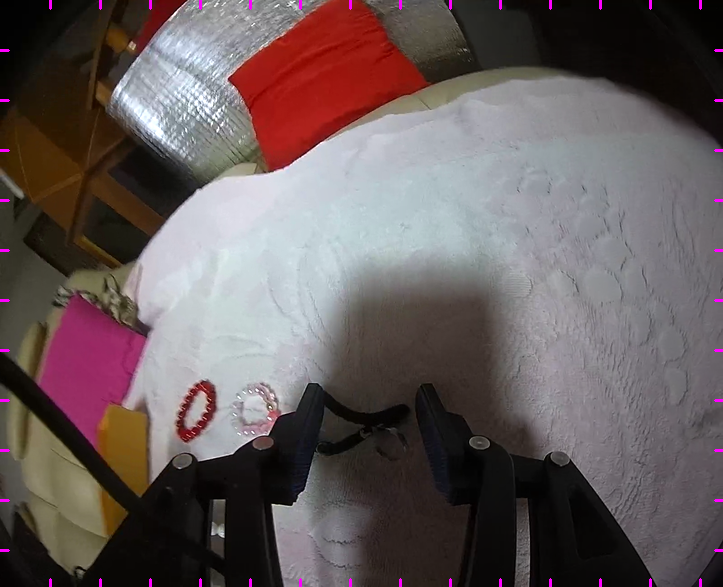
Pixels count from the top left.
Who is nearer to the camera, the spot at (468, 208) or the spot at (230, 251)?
spot at (468, 208)
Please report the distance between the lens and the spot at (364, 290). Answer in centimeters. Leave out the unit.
17.2
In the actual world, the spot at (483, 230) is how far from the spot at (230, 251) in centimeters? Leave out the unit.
33.1
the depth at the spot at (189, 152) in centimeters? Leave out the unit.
68.2
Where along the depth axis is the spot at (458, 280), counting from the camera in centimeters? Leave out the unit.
14.1
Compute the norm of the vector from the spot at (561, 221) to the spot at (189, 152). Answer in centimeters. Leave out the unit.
104.2
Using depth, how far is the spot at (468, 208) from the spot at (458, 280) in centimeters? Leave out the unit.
5.5
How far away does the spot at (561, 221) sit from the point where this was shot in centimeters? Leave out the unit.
12.1
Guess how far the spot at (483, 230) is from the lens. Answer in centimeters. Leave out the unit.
14.5
